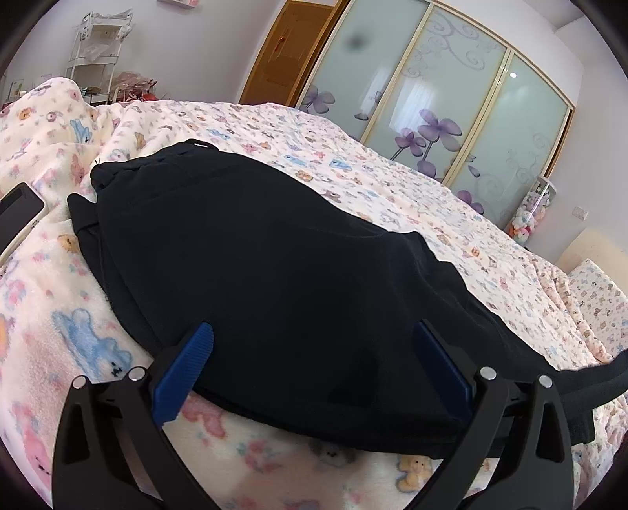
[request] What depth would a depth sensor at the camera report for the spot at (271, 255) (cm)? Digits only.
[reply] 15.5
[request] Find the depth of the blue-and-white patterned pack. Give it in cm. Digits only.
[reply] not in this picture
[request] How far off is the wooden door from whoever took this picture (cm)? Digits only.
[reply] 206.1
